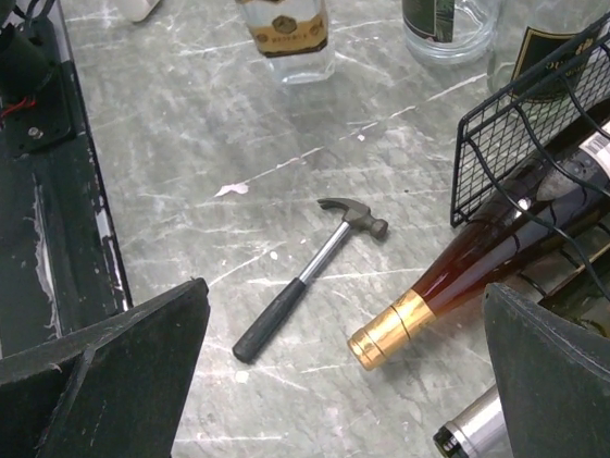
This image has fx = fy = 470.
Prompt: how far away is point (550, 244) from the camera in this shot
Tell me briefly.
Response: The estimated depth of point (550, 244) from the camera is 32.3 centimetres.

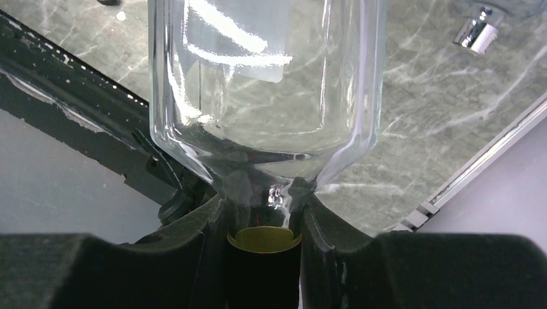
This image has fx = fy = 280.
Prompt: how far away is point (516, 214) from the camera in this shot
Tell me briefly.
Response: The estimated depth of point (516, 214) from the camera is 32.6 centimetres.

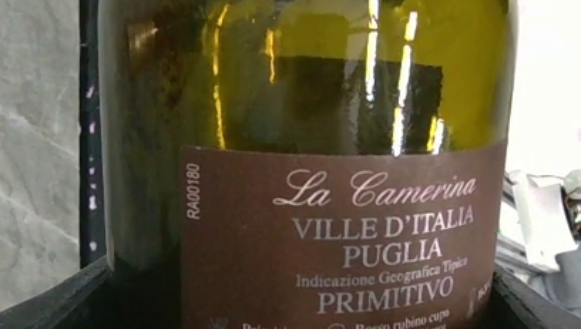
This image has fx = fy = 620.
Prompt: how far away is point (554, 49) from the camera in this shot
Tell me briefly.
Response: The estimated depth of point (554, 49) from the camera is 171.0 centimetres.

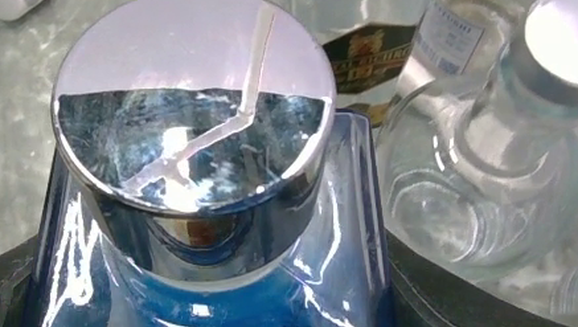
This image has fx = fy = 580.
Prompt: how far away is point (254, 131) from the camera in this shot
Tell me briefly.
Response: The estimated depth of point (254, 131) from the camera is 7.0 centimetres.

